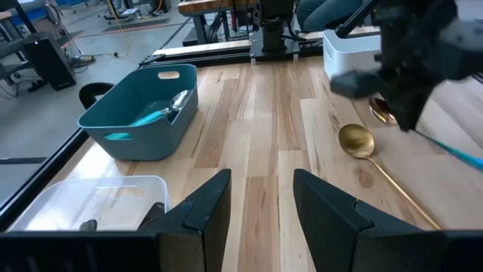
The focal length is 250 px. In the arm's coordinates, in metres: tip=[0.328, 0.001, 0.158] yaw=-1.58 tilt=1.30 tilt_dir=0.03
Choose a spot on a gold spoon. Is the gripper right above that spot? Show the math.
Gold spoon: at (356, 139)
Spot straight below the gripper: below the image
Gap right in the image ≈ 0.133 m
Gap up in the image ≈ 0.204 m
Image right, in the arm's axes = (cos(yaw), sin(yaw)) = (cos(-1.58), sin(-1.58)) = (-0.009, -1.000)
Image up, in the arm's axes = (-sin(yaw), cos(yaw)) = (1.000, -0.009)
Move = gap right * image right + gap up * image up = 0.133 * (-0.009, -1.000) + 0.204 * (1.000, -0.009) = (0.203, -0.135) m
Goal = tip + move = (0.328, 0.001) + (0.203, -0.135) = (0.531, -0.134) m
Length of the move = sqrt(0.203^2 + (-0.135)^2) = 0.244 m
Lined up (within 0.02 m)? 0.244 >= 0.02, so no
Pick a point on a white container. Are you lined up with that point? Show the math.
White container: at (113, 200)
Spot straight below the gripper: below the image
Gap right in the image ≈ -0.216 m
Gap up in the image ≈ 0.146 m
Image right, in the arm's axes = (cos(yaw), sin(yaw)) = (cos(-1.58), sin(-1.58)) = (-0.009, -1.000)
Image up, in the arm's axes = (-sin(yaw), cos(yaw)) = (1.000, -0.009)
Move = gap right * image right + gap up * image up = -0.216 * (-0.009, -1.000) + 0.146 * (1.000, -0.009) = (0.148, 0.215) m
Goal = tip + move = (0.328, 0.001) + (0.148, 0.215) = (0.476, 0.216) m
Length of the move = sqrt(0.148^2 + 0.215^2) = 0.261 m
Lined up (within 0.02 m)? 0.261 >= 0.02, so no
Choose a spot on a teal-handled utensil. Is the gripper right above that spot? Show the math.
Teal-handled utensil: at (116, 136)
Spot straight below the gripper: below the image
Gap right in the image ≈ -0.212 m
Gap up in the image ≈ 0.213 m
Image right, in the arm's axes = (cos(yaw), sin(yaw)) = (cos(-1.58), sin(-1.58)) = (-0.009, -1.000)
Image up, in the arm's axes = (-sin(yaw), cos(yaw)) = (1.000, -0.009)
Move = gap right * image right + gap up * image up = -0.212 * (-0.009, -1.000) + 0.213 * (1.000, -0.009) = (0.215, 0.210) m
Goal = tip + move = (0.328, 0.001) + (0.215, 0.210) = (0.543, 0.211) m
Length of the move = sqrt(0.215^2 + 0.210^2) = 0.301 m
Lined up (within 0.02 m)? 0.301 >= 0.02, so no
